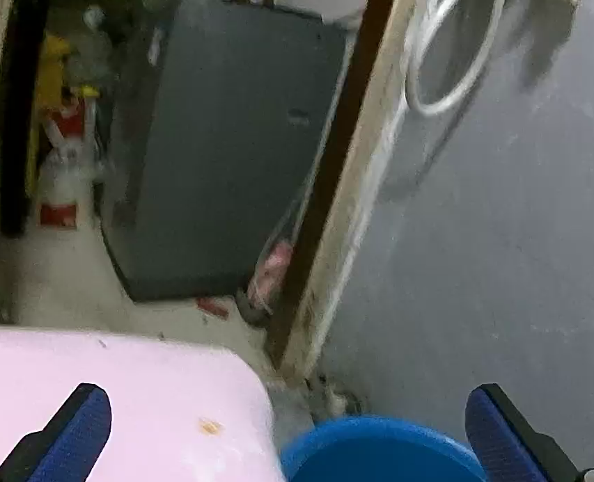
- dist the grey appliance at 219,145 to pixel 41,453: 1025 millimeters.
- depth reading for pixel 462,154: 774 millimeters.
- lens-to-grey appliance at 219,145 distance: 1043 millimeters.
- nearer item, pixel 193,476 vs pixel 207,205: Pixel 193,476.
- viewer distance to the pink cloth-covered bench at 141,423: 230 millimeters.
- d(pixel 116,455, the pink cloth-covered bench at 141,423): 29 millimeters.
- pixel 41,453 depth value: 69 millimeters.
